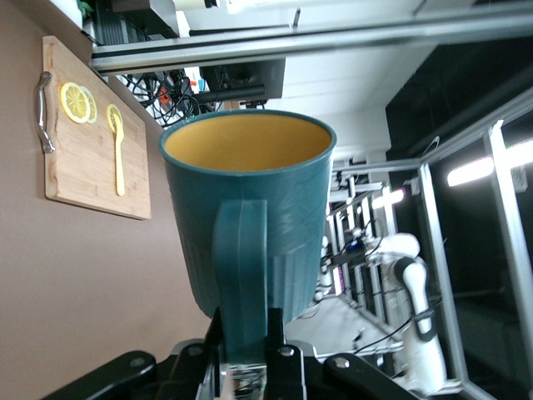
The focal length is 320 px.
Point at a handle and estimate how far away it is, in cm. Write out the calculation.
Position in the image: (239, 232)
Endpoints: (218, 282), (266, 281)
Span in the image = sqrt((266 - 218)^2 + (282 - 281)^2) = 48 px
Actual span ≈ 1.6 cm
Distance from the camera = focal length * actual span / span in the image = 320 * 1.6 / 48 = 10.7 cm
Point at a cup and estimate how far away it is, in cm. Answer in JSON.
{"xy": [261, 172], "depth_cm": 11.7}
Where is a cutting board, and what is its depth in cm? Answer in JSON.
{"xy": [80, 167], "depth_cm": 48.5}
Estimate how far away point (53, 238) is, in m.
0.43
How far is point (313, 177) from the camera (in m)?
0.13
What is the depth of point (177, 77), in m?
1.03
